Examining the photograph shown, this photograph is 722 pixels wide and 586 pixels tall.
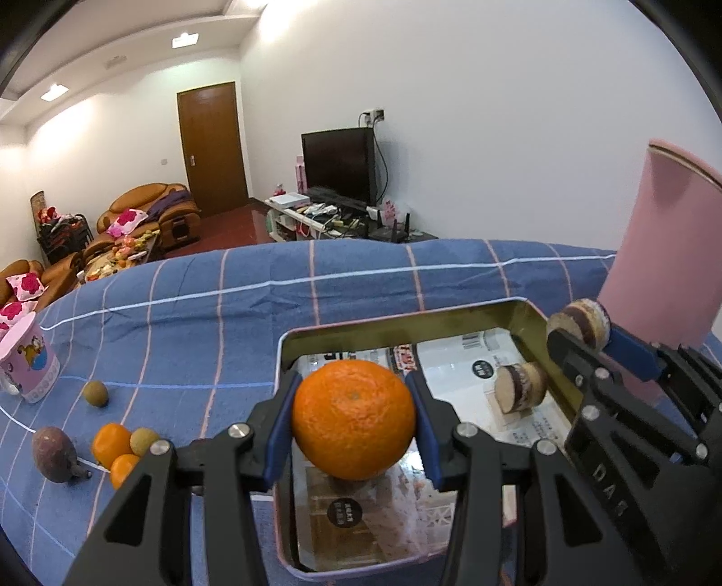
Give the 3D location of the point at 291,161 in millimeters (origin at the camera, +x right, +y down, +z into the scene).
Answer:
(-607, -1444, 2400)

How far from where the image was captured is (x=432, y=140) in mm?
1089

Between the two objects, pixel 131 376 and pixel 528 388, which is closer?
pixel 528 388

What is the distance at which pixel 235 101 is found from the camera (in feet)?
9.873

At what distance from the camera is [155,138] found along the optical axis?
2572 mm

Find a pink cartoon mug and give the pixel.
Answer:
[27,365]

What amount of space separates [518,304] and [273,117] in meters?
3.184

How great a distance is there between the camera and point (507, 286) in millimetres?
237

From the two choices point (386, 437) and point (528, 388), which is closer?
point (386, 437)

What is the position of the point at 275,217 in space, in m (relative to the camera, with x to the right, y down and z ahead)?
(-0.644, -0.759, 2.161)

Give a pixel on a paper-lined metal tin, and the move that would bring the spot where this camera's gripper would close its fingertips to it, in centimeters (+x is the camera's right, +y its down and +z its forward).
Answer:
[397, 328], offset (3.4, -2.0, 7.4)

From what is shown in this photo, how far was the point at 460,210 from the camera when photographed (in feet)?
3.713

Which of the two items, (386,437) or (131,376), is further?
(131,376)

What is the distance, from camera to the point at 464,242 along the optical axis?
261 mm

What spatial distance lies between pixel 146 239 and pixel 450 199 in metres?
2.162

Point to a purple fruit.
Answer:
[55, 453]

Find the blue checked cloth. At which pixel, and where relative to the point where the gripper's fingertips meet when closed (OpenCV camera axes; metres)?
[203,325], offset (-0.139, -0.019, 0.101)

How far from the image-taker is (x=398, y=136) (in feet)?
4.078

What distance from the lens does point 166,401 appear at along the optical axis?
0.186 meters

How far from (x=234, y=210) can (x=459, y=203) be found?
373.8 cm

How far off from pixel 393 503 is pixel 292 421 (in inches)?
3.55
